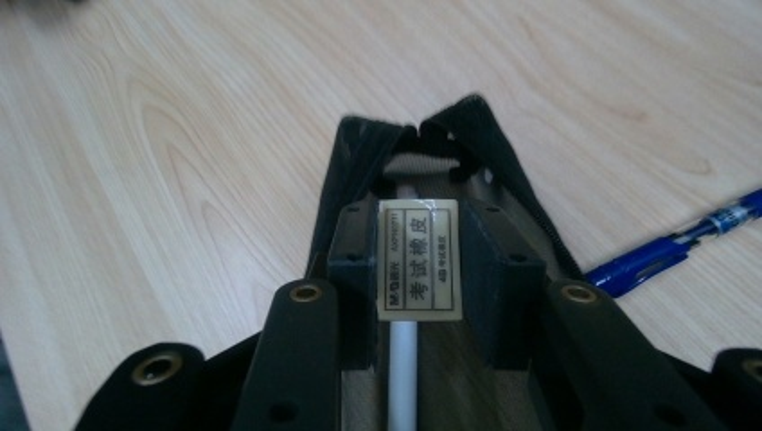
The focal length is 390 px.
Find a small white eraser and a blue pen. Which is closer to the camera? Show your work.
Small white eraser: at (419, 246), depth ≈ 10.0 cm
Blue pen: at (620, 273), depth ≈ 17.8 cm
Compare the depths: 10.0 < 17.8
Answer: small white eraser
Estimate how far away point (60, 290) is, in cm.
21.5
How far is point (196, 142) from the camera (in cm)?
24.0
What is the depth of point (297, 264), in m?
0.206
